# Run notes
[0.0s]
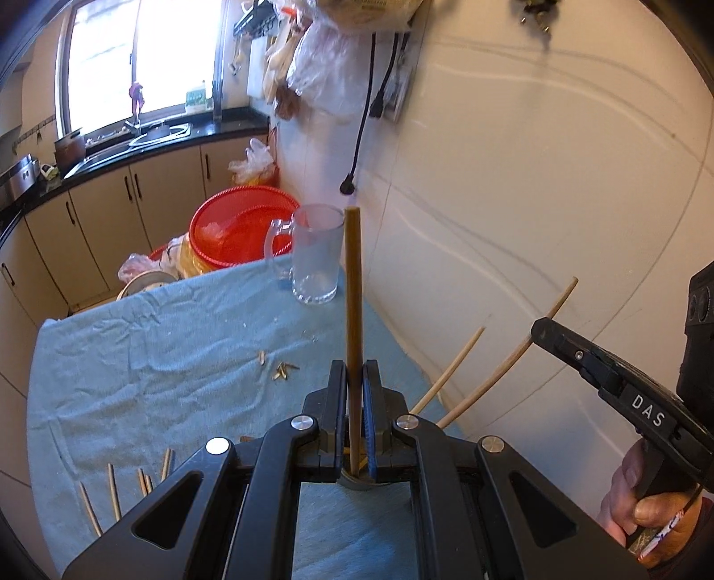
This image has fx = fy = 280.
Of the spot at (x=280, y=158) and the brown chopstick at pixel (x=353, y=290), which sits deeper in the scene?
The spot at (x=280, y=158).
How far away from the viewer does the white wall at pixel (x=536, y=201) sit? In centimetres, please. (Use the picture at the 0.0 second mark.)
27.3 cm.
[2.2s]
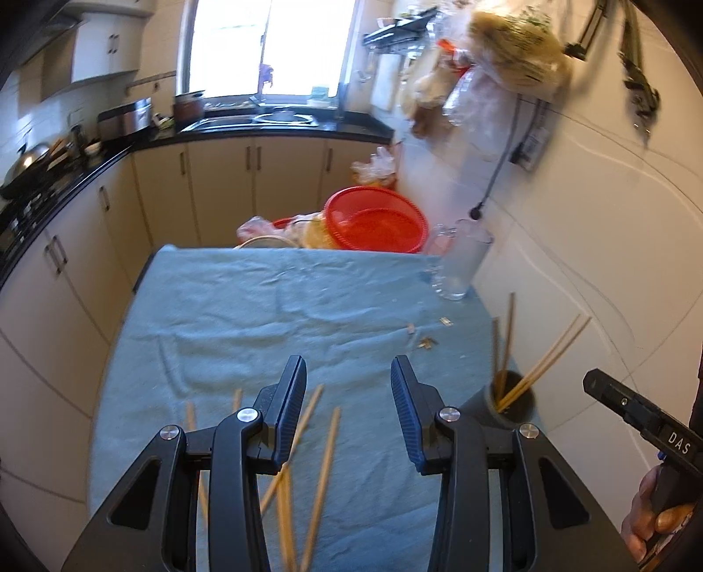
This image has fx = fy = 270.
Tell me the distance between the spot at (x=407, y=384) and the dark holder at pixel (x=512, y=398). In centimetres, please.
29.7 cm.
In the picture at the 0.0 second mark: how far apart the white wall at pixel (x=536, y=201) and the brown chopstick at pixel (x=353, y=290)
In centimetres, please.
31.2 cm.
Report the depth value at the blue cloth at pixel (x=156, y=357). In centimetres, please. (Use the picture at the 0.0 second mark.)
33.3 cm.
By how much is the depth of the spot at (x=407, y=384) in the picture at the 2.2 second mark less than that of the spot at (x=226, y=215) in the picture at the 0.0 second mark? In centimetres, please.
70.0 cm.
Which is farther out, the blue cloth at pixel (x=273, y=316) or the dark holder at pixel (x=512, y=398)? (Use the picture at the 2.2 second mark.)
The blue cloth.
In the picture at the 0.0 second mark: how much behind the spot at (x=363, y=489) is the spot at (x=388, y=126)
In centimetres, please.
19.8 cm.
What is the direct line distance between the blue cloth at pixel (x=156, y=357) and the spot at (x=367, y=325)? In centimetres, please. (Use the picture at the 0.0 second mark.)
34.7 cm.
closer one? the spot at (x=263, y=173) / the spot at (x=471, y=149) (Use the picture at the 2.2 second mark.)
The spot at (x=471, y=149).
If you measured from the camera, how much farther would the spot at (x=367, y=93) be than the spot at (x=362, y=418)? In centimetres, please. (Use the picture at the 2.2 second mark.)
109.7 cm.
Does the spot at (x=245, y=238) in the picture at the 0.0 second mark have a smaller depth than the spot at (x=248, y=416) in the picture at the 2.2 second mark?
No.
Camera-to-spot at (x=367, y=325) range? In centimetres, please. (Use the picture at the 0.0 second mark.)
44.8 cm.
